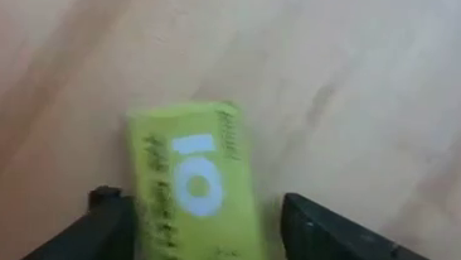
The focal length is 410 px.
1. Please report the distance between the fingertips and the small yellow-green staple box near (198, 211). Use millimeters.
11 mm
